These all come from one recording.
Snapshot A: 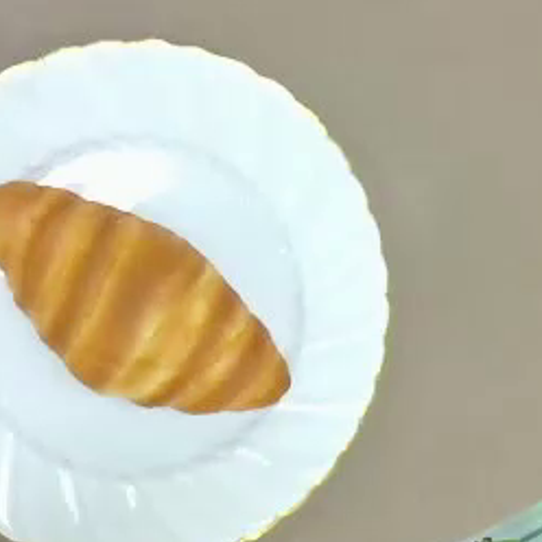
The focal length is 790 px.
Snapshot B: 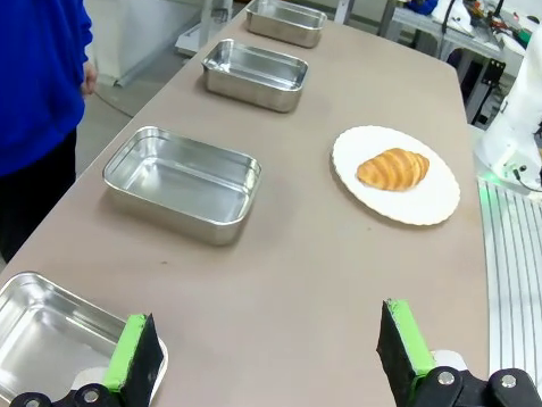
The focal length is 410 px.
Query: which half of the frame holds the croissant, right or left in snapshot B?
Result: right
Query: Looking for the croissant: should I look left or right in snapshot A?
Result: left
